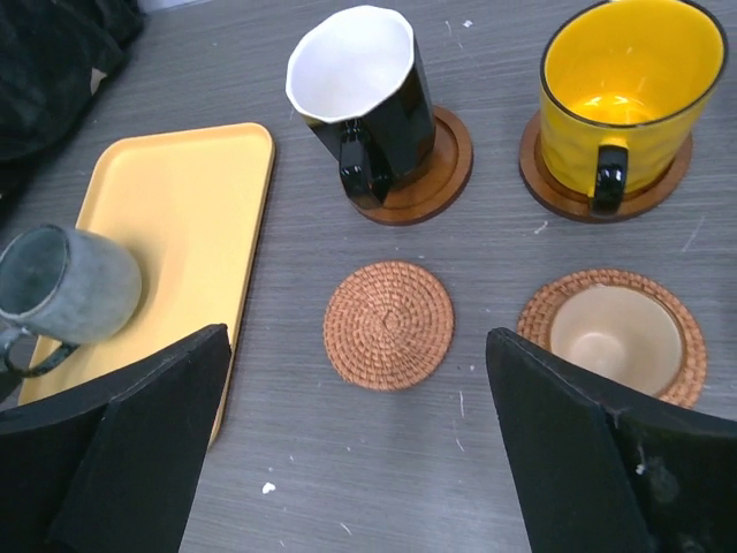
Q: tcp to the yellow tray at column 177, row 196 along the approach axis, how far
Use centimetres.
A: 26.9
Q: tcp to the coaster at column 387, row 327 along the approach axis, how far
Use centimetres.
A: 10.5
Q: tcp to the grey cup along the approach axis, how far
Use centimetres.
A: 13.8
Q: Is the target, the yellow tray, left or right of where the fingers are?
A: left
